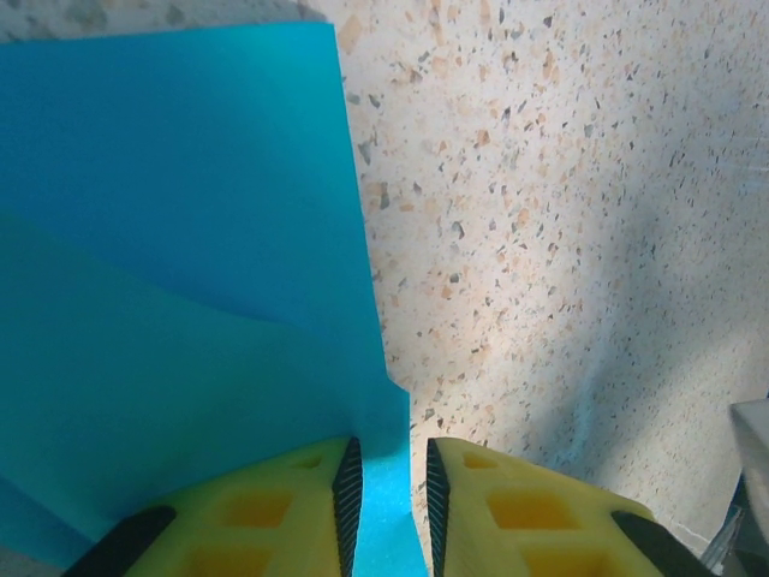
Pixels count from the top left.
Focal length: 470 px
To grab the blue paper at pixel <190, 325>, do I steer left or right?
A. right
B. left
B. left
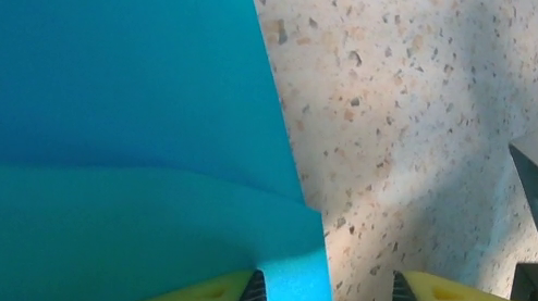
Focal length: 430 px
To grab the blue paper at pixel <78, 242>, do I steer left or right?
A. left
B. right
A. left
